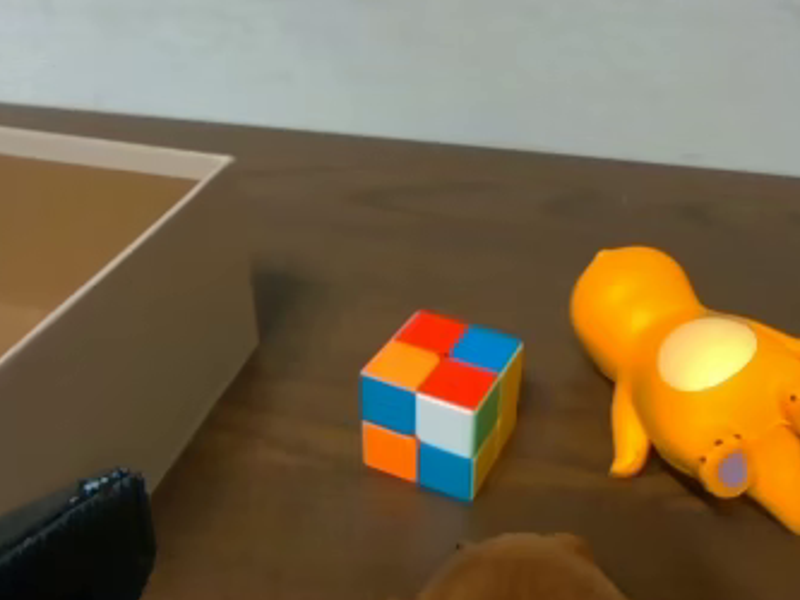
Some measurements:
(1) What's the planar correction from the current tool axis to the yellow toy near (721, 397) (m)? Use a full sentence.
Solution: The sideways and vertical offset from the gripper's axis to the yellow toy near (721, 397) is 0.077 meters right and 0.097 meters down.
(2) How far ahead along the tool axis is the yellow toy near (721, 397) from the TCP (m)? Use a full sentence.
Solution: Along the tool axis, the yellow toy near (721, 397) sits beyond the tool tip by 0.169 meters.
